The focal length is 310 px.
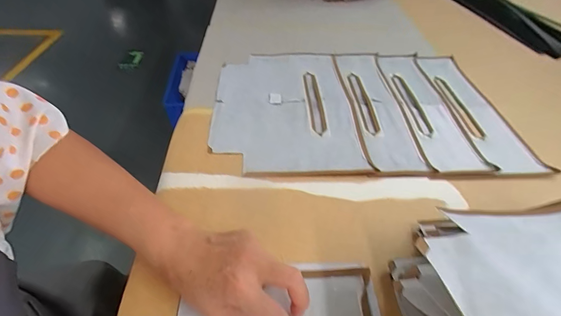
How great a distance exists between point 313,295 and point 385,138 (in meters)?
0.278

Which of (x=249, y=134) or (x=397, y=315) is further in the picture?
(x=249, y=134)

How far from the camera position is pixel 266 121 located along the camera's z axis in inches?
19.67

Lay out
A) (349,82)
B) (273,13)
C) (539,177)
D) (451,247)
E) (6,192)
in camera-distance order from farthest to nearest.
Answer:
1. (273,13)
2. (349,82)
3. (539,177)
4. (6,192)
5. (451,247)

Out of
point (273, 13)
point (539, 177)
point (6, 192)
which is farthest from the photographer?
point (273, 13)

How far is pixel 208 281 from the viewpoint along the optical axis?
270 millimetres

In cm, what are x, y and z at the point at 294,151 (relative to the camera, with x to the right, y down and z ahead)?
(2.1, -0.9, 45.7)

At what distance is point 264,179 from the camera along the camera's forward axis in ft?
1.369

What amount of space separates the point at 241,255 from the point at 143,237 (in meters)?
0.100

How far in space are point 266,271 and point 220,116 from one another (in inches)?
11.79

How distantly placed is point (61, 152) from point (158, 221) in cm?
12.1

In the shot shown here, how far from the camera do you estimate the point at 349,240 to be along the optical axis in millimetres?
361

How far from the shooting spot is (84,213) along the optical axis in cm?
30.8

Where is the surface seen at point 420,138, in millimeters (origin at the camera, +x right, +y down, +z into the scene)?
(223, -31, 490)

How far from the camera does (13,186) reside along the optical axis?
0.977ft

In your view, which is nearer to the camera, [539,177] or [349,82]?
[539,177]

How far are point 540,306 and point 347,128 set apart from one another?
1.054ft

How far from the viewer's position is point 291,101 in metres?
0.535

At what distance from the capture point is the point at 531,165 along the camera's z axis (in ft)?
1.461

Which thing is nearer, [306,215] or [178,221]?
[178,221]

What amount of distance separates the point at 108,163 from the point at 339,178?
0.284 metres

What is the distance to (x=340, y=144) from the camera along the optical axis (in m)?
0.462

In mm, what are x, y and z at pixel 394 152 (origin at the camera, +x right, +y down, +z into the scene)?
(174, -8, 472)
